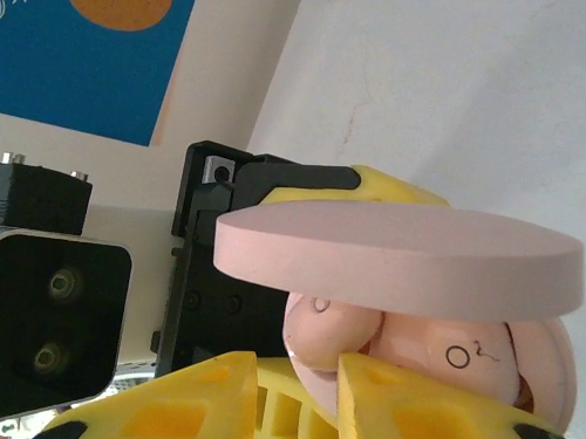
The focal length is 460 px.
the depth at the point at (261,40)?
=> approx. 71.1 cm
closer one? the point at (283,98) / the point at (318,289)
=> the point at (318,289)
Tell me whether the point at (343,151) is closer to the camera than the point at (452,341).
=> no
does the point at (464,198) sit closer to the lens than the point at (38,265) does
=> no
In the actual world, the point at (318,289) is how far from the point at (38,265)?
=> approx. 7.4 cm
